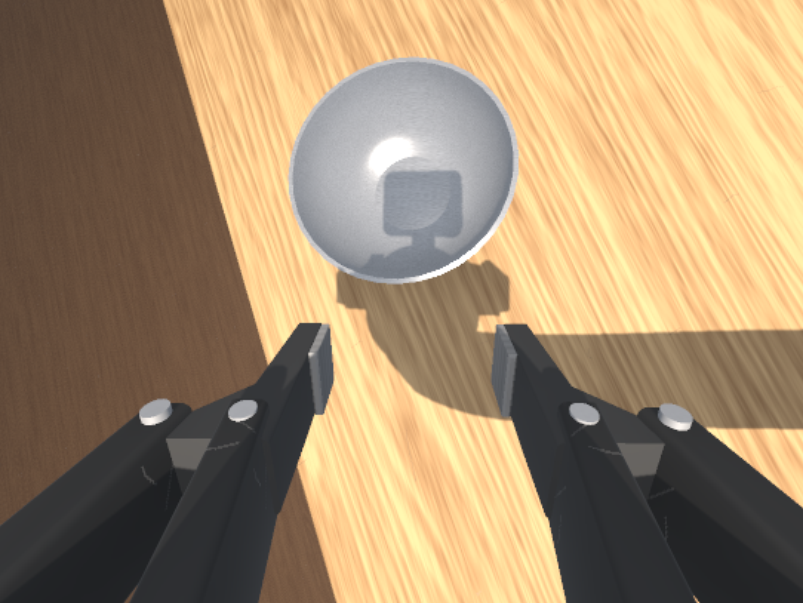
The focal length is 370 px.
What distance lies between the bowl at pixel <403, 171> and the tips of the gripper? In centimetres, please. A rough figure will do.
Close to 21 cm.

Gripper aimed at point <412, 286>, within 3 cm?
No

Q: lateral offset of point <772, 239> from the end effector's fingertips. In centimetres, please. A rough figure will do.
23 cm to the right or so.

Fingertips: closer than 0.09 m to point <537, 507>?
No

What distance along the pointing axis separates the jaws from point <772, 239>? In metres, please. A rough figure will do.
0.14 m from the fingertips.

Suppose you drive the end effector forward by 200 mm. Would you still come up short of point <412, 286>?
No

